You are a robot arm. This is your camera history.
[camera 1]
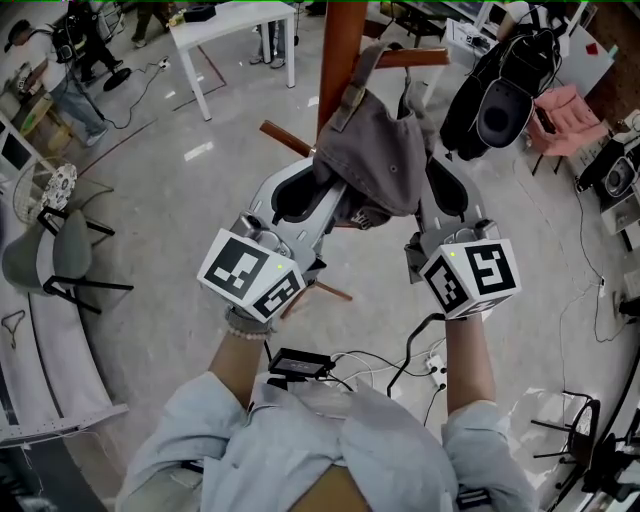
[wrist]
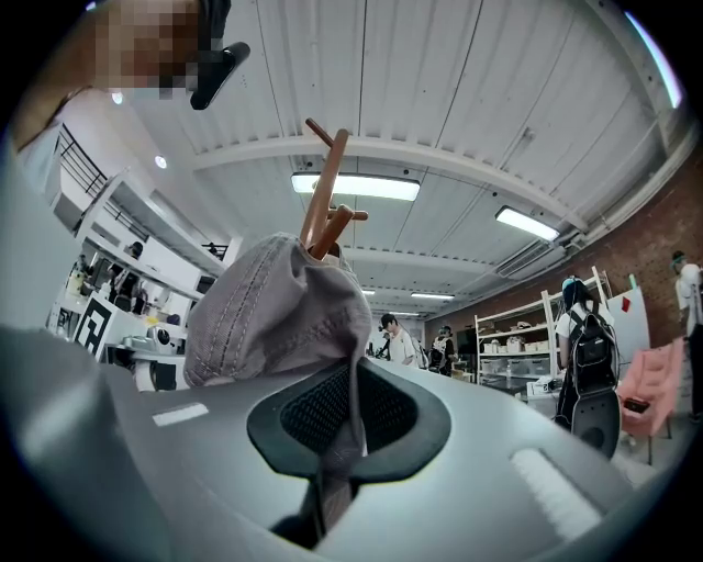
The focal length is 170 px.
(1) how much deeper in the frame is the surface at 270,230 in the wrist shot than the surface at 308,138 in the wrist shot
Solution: about 158 centimeters
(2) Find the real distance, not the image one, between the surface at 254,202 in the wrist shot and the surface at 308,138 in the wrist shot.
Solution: about 143 centimeters
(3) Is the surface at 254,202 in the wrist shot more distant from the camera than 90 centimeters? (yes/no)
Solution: yes
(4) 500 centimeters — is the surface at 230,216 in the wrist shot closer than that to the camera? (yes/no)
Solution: yes
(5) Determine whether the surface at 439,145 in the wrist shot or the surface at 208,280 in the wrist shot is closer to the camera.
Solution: the surface at 439,145 in the wrist shot
